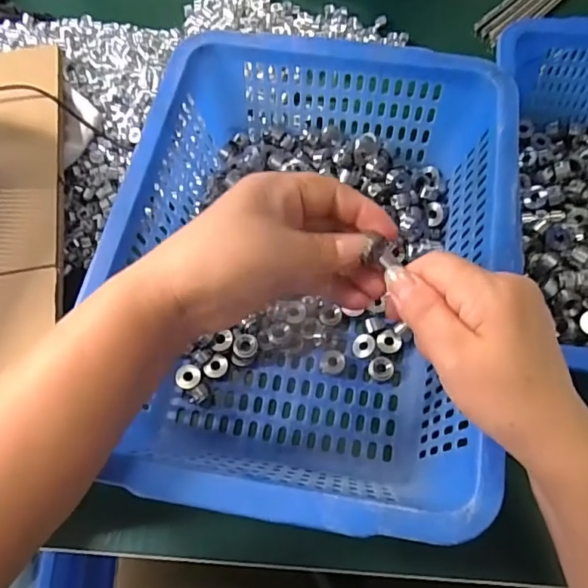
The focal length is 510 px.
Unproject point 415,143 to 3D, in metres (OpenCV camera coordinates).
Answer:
(0.109, -0.135, 0.469)

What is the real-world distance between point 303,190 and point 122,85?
324 mm

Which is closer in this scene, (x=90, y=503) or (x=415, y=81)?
(x=90, y=503)

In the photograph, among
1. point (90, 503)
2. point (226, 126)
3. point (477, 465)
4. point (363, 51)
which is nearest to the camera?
point (477, 465)

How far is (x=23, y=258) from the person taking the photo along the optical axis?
0.405 metres

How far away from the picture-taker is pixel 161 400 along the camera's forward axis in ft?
1.323

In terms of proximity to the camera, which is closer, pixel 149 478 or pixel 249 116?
pixel 149 478

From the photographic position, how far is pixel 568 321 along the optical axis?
0.380 meters

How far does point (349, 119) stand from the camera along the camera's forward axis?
459mm

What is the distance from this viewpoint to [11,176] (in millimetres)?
440

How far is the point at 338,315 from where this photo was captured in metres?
0.430

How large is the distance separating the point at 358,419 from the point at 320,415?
3.0cm

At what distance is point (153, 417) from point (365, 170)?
265 millimetres

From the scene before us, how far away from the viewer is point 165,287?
0.851ft

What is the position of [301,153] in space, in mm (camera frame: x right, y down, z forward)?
(7, -123, 458)

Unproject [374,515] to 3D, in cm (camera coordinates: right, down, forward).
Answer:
(4.3, 11.9, 27.2)

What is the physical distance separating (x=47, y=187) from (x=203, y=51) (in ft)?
0.553

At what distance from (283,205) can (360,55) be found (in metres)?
0.209

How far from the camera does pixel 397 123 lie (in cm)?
45.5

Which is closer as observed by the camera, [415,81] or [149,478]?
[149,478]

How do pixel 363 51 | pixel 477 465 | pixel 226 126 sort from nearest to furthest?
pixel 477 465 → pixel 363 51 → pixel 226 126

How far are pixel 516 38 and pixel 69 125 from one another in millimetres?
401

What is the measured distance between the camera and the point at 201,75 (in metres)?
0.428
